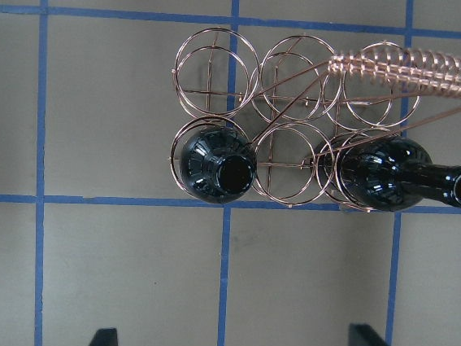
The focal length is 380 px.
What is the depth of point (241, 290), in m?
0.508
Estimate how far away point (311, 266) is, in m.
0.512
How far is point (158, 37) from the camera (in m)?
0.479
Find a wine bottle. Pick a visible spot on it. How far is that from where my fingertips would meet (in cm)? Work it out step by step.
Where the fingertips would meet: at (231, 334), depth ≈ 16.0 cm
Wine bottle: at (218, 162), depth ≈ 24.8 cm
Forward = object depth - fingertip depth = 24.8 - 16.0 = 8.8 cm
Right of the fingertips ≈ -0.2 cm
Down from the fingertips ≈ -8.0 cm
Total distance = √(forward² + right² + down²) = √(8.8² + (-0.2)² + (-8.0)²) = 11.9 cm
